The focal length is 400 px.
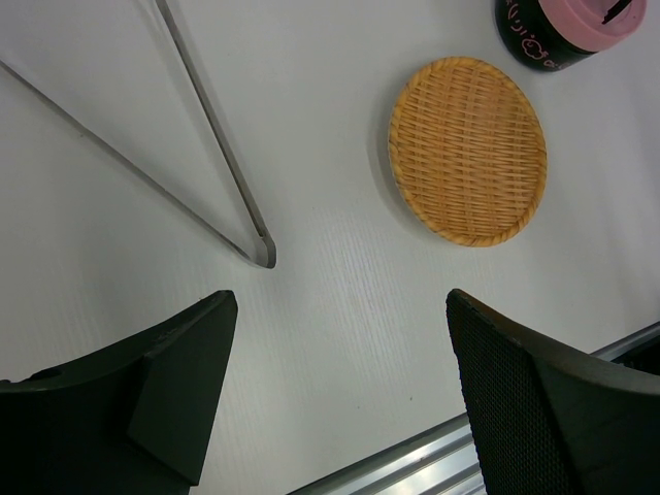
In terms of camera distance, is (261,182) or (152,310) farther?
(261,182)

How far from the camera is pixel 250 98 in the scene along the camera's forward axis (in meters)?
0.322

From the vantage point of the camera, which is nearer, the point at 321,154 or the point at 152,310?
the point at 152,310

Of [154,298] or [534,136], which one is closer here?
[154,298]

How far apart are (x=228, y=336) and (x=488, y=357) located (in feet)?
0.287

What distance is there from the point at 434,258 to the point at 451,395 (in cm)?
12.9

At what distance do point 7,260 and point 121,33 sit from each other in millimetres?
177

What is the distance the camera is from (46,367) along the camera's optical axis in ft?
0.866

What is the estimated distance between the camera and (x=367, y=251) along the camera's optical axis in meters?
0.352

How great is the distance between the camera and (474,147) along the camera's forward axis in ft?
1.278

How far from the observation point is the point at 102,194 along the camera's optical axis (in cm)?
28.1

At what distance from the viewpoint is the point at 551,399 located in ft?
0.247

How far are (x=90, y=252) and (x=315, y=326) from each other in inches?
6.85

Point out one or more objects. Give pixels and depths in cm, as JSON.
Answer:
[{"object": "lunch box", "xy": [562, 31], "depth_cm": 36.7}]

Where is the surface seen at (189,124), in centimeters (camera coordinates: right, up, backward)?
(-11.1, 9.4, -30.4)

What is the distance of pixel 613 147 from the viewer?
18.57 inches

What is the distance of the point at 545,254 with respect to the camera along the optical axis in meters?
0.425

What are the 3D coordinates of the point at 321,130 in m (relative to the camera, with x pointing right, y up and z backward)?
(-0.012, 0.100, -0.342)
